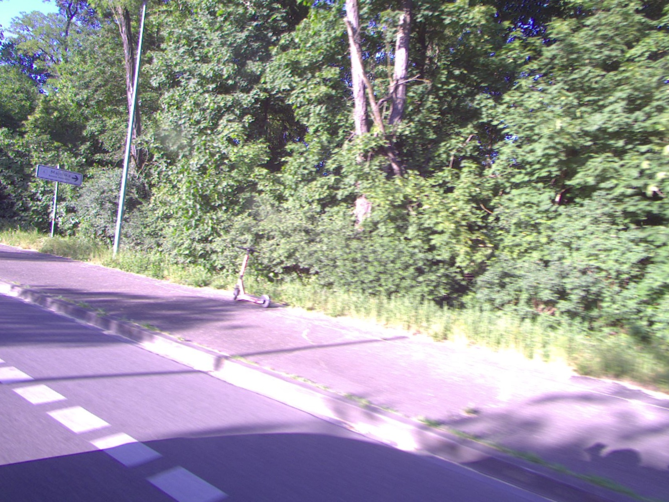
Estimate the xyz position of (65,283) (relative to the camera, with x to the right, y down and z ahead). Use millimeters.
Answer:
(-6079, 722, 9656)

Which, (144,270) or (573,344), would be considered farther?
(144,270)

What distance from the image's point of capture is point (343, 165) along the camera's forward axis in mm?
10610

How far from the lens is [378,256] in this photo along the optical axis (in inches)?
365

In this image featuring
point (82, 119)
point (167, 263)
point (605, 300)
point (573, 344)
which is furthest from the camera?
point (82, 119)

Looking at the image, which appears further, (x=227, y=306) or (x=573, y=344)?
(x=227, y=306)

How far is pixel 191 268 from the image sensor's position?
12820 mm

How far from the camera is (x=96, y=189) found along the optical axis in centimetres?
1555

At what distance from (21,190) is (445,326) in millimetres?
21054

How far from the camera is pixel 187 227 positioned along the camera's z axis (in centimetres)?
1211

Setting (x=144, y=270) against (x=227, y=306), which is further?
(x=144, y=270)

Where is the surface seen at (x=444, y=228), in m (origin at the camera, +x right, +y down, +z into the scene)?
(2.32, -0.45, 8.59)

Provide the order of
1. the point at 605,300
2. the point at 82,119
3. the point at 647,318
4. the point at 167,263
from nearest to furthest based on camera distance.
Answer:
the point at 647,318 → the point at 605,300 → the point at 167,263 → the point at 82,119

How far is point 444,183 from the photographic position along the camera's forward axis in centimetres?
1181

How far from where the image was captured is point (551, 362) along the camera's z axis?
619cm

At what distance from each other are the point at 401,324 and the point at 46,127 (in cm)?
2259

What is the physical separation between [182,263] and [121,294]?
11.8ft

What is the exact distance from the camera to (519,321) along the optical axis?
7605 millimetres

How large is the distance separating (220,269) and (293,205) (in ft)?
9.11

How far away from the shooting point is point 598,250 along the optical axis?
26.1 ft

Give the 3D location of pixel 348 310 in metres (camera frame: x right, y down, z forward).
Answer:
(0.30, 1.20, 8.58)

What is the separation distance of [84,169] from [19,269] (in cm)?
965

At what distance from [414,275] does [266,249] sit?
4194mm
